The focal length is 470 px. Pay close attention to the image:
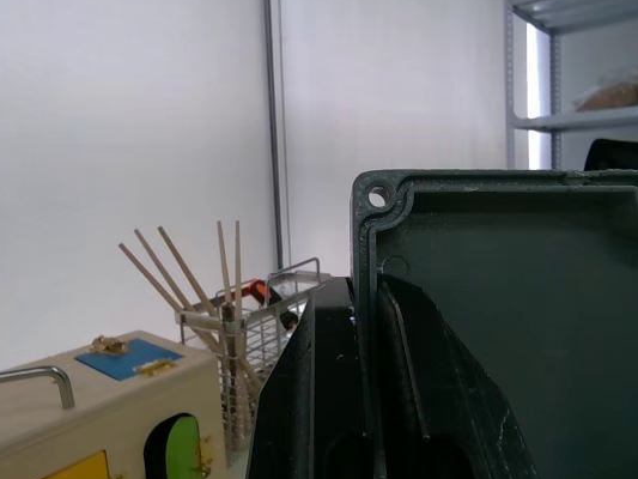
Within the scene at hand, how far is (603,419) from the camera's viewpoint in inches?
4.04

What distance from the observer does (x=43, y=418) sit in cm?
27.8

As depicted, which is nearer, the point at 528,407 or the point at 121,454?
the point at 528,407

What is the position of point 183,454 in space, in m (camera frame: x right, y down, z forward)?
(-0.096, 0.153, 0.328)

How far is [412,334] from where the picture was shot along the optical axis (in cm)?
7.2

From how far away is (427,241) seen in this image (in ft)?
0.342

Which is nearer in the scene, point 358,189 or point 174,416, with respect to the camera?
point 358,189

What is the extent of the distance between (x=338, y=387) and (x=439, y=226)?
0.053 meters

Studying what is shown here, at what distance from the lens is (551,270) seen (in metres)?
0.105

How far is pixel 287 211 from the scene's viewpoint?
1.021m

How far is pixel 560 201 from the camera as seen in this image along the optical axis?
0.101m

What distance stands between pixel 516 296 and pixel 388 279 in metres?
0.034

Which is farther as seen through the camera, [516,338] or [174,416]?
[174,416]

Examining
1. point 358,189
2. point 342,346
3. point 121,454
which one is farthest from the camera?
point 121,454

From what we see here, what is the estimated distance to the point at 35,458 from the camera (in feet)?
0.830

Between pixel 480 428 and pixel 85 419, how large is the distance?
0.936 ft

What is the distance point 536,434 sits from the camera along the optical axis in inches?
4.04

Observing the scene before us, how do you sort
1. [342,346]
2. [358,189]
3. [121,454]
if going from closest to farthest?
[342,346], [358,189], [121,454]

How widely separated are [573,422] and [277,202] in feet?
2.969

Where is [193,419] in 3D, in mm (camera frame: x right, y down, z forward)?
(-92, 131, 338)

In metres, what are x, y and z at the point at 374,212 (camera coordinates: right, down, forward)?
(0.011, -0.005, 0.092)

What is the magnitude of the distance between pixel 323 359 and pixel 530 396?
6.1 centimetres
